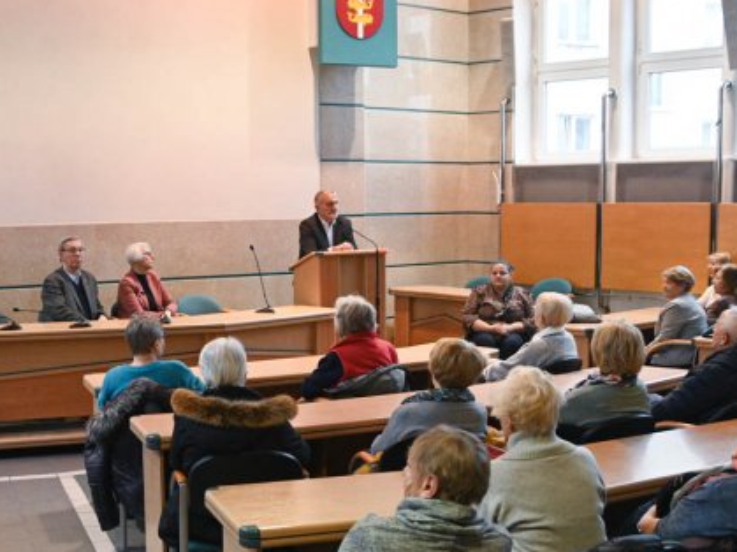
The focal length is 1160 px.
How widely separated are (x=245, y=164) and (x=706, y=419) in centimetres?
554

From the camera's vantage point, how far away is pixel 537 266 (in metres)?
11.0

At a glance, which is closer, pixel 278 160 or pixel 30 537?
pixel 30 537

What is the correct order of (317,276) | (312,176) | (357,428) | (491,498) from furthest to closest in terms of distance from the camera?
(312,176), (317,276), (357,428), (491,498)

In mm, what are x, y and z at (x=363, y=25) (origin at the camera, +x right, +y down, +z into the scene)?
(-61, -2123, 10057)

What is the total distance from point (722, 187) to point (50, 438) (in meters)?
5.79

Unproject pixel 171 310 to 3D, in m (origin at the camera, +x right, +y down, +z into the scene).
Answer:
(-1.41, 0.24, 8.17)

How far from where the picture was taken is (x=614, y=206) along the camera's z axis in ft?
34.2

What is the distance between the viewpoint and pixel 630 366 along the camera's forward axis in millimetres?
4613

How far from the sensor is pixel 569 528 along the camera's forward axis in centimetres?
311

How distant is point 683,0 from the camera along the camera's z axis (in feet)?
33.8

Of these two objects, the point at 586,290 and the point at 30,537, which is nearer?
the point at 30,537

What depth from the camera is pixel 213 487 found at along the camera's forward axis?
4.01 m

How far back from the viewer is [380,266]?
875 centimetres

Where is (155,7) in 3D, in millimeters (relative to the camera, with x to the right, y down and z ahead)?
(-1719, -2156, 9349)

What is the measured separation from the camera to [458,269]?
1148 centimetres

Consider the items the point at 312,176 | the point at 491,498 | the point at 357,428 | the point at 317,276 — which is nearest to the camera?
the point at 491,498

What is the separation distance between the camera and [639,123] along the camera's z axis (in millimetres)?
10676

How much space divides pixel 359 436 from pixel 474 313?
11.1 feet

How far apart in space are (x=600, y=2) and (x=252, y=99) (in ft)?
11.0

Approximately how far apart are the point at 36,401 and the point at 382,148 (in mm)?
4501

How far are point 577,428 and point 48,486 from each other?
136 inches

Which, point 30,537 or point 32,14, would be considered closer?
point 30,537
